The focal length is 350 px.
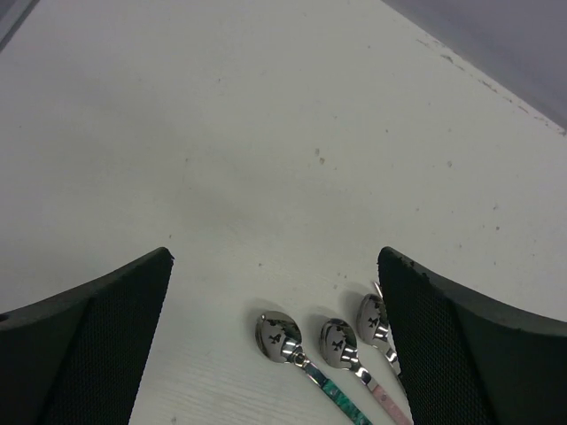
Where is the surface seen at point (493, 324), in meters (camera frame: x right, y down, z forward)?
(0.040, 0.021, 0.067)

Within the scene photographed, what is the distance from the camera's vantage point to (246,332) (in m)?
0.33

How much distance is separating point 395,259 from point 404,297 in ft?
0.05

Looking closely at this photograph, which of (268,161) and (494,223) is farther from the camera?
(494,223)

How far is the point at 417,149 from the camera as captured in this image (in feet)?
1.40

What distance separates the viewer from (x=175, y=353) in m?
0.30

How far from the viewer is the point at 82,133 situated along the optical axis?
30.8cm

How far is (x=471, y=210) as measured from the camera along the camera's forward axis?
44.2 cm

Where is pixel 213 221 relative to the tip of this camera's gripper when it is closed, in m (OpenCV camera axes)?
(-0.064, -0.018, 0.186)

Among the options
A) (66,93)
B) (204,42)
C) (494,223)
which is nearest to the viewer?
(66,93)

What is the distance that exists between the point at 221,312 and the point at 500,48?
51.6cm

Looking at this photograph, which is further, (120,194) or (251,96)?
(251,96)

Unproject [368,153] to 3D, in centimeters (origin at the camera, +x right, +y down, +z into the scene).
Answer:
(9.2, -7.2, 40.3)

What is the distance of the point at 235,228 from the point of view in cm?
33.9

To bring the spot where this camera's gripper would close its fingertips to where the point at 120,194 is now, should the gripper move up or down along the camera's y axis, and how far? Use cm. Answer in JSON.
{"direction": "up", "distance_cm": 4.3}

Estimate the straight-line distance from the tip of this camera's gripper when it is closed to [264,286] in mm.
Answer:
198

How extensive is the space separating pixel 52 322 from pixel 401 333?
4.02 inches

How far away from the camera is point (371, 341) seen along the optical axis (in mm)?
356

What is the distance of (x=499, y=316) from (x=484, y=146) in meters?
0.47

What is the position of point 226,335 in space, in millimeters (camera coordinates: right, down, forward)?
(-59, 112, 321)

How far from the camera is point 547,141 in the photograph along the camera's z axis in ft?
1.68

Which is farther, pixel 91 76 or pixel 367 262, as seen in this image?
pixel 367 262

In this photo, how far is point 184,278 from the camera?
317 millimetres

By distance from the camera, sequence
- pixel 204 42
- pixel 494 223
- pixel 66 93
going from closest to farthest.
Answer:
pixel 66 93 → pixel 204 42 → pixel 494 223

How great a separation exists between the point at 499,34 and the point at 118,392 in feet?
1.91

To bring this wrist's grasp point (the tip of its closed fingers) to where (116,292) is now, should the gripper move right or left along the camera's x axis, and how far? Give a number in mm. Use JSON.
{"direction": "left", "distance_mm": 46}

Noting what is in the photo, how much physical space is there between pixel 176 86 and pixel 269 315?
0.791ft
